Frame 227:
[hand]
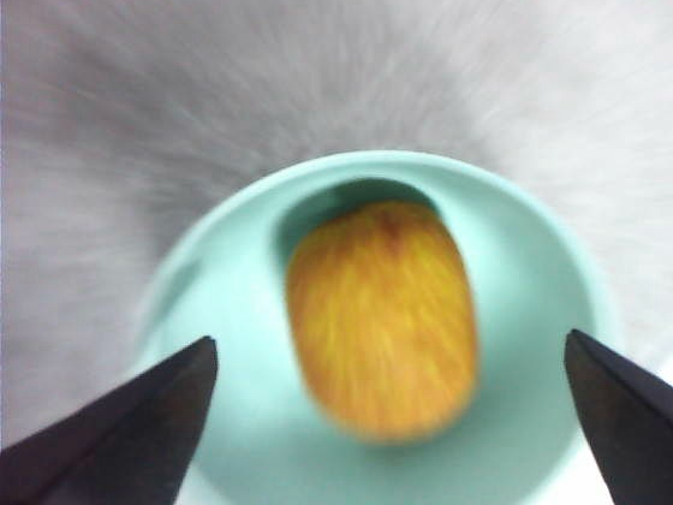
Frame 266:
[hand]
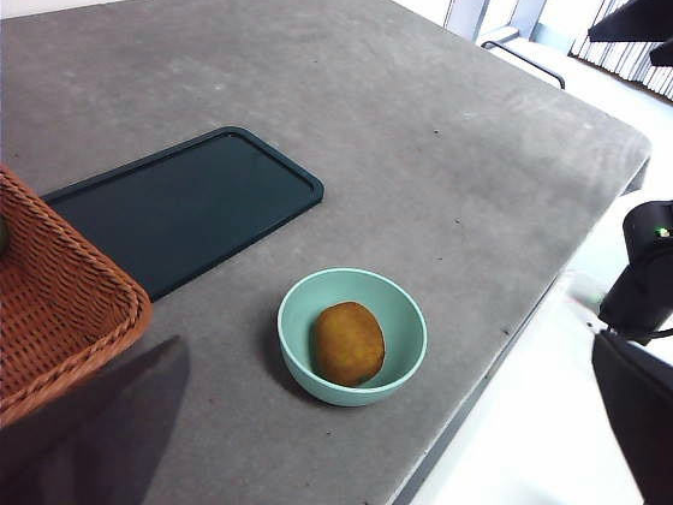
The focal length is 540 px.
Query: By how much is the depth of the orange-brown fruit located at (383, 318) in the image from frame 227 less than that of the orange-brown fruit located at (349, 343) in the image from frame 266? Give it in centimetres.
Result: 29.4
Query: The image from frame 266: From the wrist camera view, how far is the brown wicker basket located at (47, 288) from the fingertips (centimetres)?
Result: 40.6
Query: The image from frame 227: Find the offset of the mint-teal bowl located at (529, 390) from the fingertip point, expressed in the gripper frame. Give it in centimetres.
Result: right 4.8; down 5.6; forward 5.7
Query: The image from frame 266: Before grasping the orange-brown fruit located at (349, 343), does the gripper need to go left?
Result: yes
